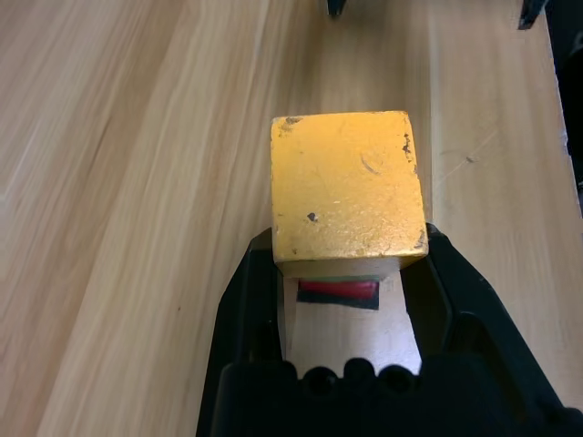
camera-nearest of the point at (475, 106) and the yellow block at (348, 191) ... the yellow block at (348, 191)
the yellow block at (348, 191) distance from the point at (161, 109) ... 215 mm
range to the point at (6, 127) ... 267 mm
closest between the point at (449, 155) and the point at (410, 241) ... the point at (410, 241)
